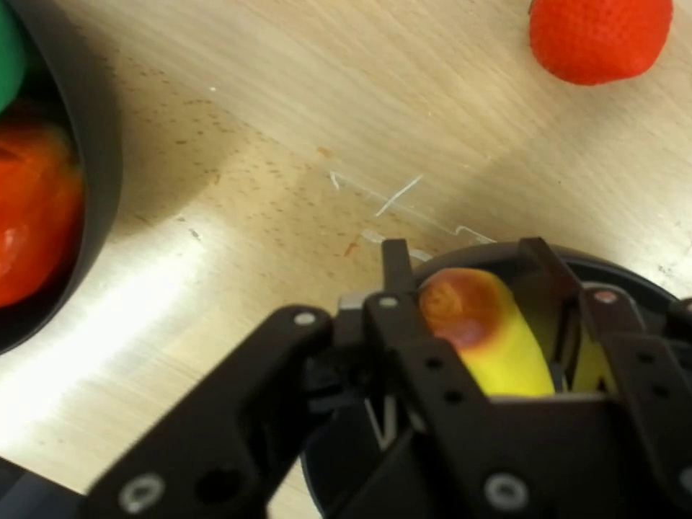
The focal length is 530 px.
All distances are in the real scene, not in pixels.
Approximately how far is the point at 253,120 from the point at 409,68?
0.227 feet

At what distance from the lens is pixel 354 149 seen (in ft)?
0.746

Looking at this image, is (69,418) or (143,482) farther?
(69,418)

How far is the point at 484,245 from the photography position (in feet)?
0.700

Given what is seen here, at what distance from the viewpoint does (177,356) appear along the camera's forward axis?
0.925 ft

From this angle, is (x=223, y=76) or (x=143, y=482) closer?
(x=143, y=482)

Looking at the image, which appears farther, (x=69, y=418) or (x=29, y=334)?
(x=69, y=418)

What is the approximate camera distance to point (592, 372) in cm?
10.3

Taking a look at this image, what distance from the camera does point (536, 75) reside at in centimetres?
20.5

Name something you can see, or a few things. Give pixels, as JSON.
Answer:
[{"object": "banana", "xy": [503, 349]}]

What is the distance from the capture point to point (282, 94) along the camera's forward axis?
0.732 ft

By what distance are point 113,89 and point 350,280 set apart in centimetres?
13.0

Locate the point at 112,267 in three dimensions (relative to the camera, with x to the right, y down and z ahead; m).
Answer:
(-0.112, 0.004, 0.266)

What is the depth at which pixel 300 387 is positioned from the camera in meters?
0.114

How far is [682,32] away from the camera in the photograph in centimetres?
19.2

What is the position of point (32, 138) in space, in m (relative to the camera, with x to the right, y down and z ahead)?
(-0.105, -0.041, 0.188)

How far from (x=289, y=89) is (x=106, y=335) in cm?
16.0

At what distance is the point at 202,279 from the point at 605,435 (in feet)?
0.697
